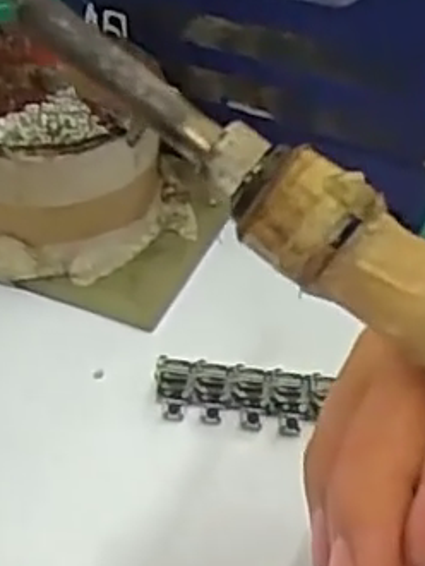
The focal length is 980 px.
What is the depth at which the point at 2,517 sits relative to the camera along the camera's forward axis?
0.798 feet

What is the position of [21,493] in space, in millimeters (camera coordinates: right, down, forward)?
(-50, 54, 251)

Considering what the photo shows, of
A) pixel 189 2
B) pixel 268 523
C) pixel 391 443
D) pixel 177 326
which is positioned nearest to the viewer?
pixel 391 443

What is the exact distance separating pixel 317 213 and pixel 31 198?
0.470 ft

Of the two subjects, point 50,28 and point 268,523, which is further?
point 268,523

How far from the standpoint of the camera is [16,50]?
34.9cm

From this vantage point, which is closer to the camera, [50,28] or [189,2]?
[50,28]

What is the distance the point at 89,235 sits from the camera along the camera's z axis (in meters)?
0.307

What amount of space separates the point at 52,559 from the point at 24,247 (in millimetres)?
105

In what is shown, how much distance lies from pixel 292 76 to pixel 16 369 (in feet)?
0.437

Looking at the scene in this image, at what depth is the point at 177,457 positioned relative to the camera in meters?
0.264

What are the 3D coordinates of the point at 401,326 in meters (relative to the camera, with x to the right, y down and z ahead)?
(0.033, 0.008, 0.171)

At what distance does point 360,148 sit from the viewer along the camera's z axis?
1.105 feet

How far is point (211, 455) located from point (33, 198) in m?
0.093

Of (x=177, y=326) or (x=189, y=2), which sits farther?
(x=189, y=2)

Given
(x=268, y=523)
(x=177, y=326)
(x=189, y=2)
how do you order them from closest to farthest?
1. (x=268, y=523)
2. (x=177, y=326)
3. (x=189, y=2)

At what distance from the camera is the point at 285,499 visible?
0.254 metres

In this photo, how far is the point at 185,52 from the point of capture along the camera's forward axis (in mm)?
344

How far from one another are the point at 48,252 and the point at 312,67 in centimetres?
10.5

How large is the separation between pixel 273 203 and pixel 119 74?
0.119ft

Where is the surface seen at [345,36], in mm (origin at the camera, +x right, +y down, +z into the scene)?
(42, -76, 316)

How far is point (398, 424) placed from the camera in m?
0.179

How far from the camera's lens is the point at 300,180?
0.170 metres
